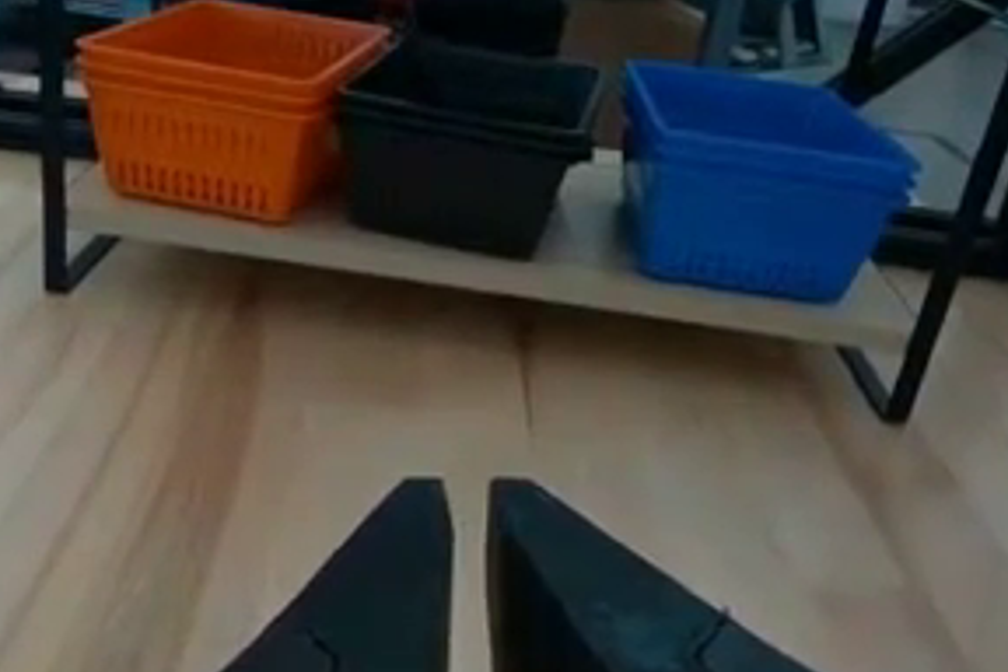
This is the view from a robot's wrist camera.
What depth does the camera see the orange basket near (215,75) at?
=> 49.3 cm
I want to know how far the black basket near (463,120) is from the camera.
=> 49.1 cm
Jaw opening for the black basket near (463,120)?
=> 10.2 cm
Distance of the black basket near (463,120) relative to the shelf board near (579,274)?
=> 9.2 cm
